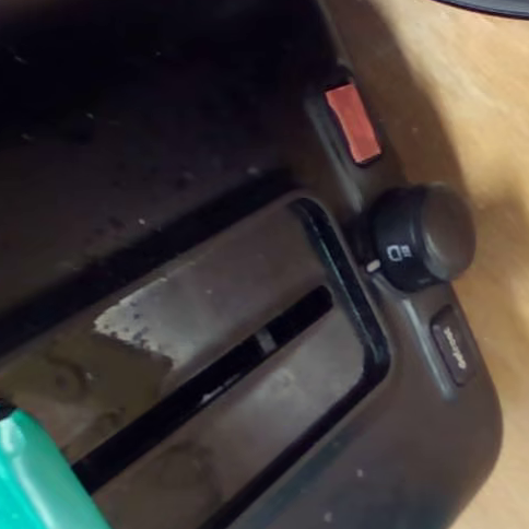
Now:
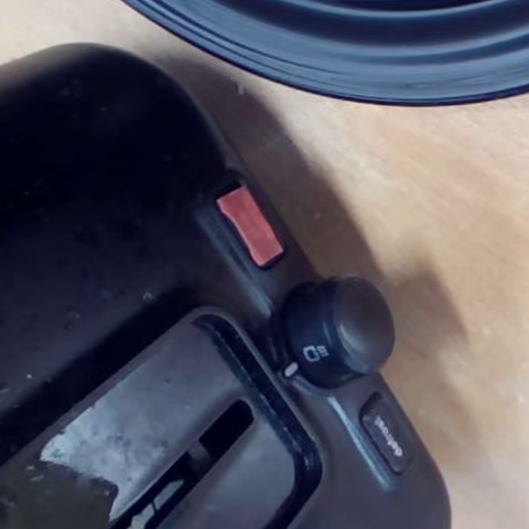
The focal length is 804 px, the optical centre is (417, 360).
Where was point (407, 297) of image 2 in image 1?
[489, 221]
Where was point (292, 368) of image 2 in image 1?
[374, 265]
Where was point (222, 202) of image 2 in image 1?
[330, 96]
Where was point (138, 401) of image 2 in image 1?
[233, 265]
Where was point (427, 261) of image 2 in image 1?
[516, 186]
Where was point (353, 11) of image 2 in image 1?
out of view
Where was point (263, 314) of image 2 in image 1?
[354, 209]
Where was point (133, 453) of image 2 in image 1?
[223, 311]
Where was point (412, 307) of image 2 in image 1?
[493, 232]
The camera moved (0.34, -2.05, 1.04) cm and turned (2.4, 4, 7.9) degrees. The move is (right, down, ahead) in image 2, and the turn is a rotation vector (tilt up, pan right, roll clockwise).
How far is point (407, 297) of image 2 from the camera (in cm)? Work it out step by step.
Same point in image 1: (489, 221)
Lens distortion: small
With the camera's turn undone = (489, 221) rotated by (-2.4, -4, -7.9) degrees = (415, 251)
Disparity in y = 251 - 297 = -46 px
Pixels from centre = 251 - 360 = -109 px
Depth = (focal length · move down - pixels from centre · move ahead) / disparity = (804 · (-2.05) - (-109) · 1.04) / (-46) = (-1648.2 - (-113.36)) / (-46) = -1534.84 / (-46) = 33.4 cm
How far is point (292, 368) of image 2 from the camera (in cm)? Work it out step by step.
Same point in image 1: (374, 265)
Lens distortion: small
With the camera's turn undone = (374, 265) rotated by (-2.4, -4, -7.9) degrees = (307, 309)
Disparity in y = 309 - 368 = -59 px
Pixels from centre = 309 - 360 = -51 px
Depth = (focal length · move down - pixels from centre · move ahead) / disparity = (804 · (-2.05) - (-51) · 1.04) / (-59) = (-1648.2 - (-53.04)) / (-59) = -1595.16 / (-59) = 27.0 cm
